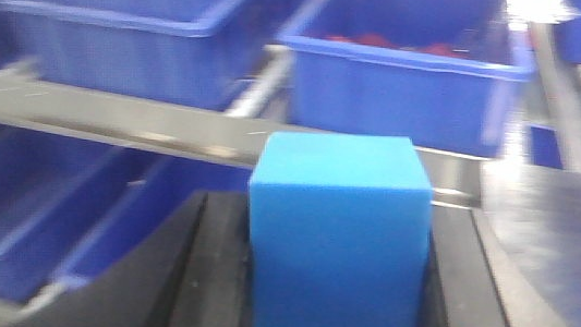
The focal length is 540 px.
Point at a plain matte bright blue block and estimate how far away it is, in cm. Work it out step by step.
Position in the image: (340, 202)
Opposite edges: (250, 234), (428, 243)
Size in pixels = sqrt((428 - 250)^2 + (243 - 234)^2) = 178 px
True size: about 3.4 cm
Depth = focal length * true size / size in pixels = 540 * 3.4 / 178 = 10.3 cm
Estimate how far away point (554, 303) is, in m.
0.524
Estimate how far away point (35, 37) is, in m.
0.894
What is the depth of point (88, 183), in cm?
123.3
